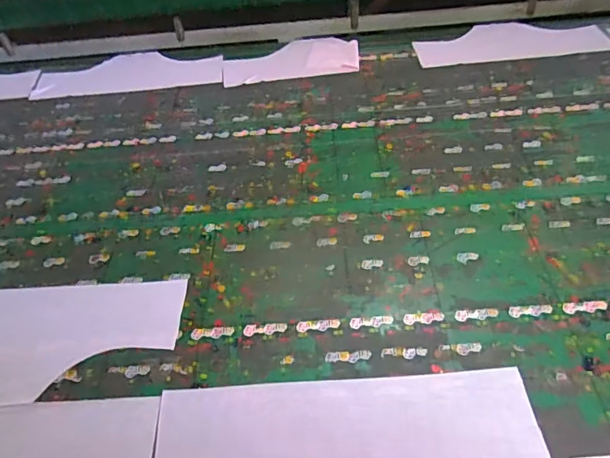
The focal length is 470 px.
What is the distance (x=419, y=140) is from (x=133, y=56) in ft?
2.592

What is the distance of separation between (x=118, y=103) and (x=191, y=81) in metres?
0.178

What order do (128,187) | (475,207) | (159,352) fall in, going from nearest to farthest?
(159,352) < (475,207) < (128,187)

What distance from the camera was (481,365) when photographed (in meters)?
0.620

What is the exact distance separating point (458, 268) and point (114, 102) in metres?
0.844

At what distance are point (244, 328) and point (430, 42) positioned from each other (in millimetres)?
862

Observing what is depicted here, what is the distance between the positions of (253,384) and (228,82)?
0.753 m

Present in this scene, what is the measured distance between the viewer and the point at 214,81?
1.119m

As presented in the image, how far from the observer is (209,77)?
1127mm

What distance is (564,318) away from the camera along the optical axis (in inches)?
25.71

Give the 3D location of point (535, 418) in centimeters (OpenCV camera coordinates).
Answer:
(28.2, 23.2, 57.2)

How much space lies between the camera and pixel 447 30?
3.926 ft

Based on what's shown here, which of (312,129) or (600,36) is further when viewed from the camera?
(600,36)

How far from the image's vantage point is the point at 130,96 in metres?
1.093

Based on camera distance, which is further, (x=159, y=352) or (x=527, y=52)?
(x=527, y=52)

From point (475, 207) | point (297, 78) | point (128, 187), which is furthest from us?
point (297, 78)

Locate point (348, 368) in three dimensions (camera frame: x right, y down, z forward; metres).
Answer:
(0.059, 0.188, 0.631)

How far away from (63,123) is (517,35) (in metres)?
1.103

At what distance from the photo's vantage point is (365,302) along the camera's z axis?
2.268 ft

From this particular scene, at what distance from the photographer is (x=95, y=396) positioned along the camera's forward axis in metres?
0.628

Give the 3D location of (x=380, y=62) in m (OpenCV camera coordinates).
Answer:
(0.181, -0.400, 1.122)

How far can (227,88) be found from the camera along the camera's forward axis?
1.098m

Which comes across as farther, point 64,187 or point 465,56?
point 465,56
